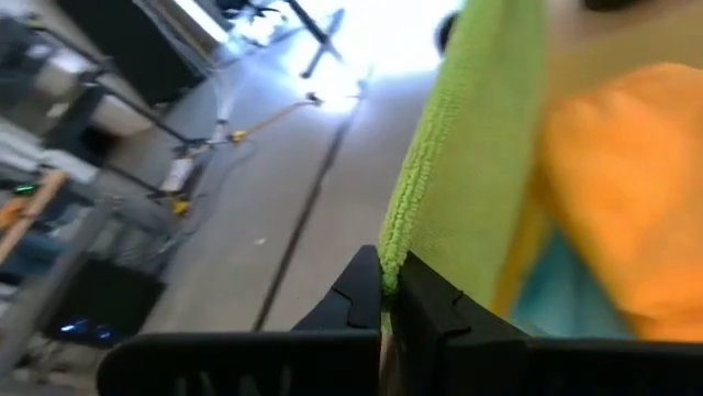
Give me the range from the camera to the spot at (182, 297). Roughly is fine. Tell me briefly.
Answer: 8 ft, roughly.
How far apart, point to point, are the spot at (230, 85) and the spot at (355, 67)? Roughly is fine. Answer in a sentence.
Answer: It's about 6 ft.
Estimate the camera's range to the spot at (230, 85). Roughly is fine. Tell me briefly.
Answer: Roughly 12 ft.
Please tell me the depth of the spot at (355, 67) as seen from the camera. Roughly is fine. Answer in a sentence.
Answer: Its depth is about 8 ft.
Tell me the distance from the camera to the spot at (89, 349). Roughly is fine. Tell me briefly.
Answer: Maybe 8 ft.
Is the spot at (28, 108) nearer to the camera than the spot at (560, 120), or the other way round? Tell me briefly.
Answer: Looks like the spot at (560, 120).
